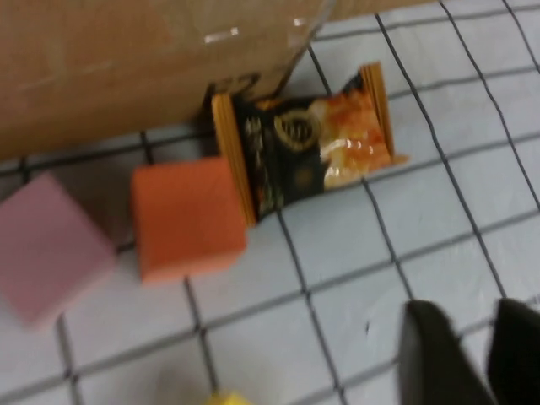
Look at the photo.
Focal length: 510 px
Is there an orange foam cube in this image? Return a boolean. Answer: true
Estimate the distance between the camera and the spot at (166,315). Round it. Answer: 8 inches
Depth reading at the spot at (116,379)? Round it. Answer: 8 inches
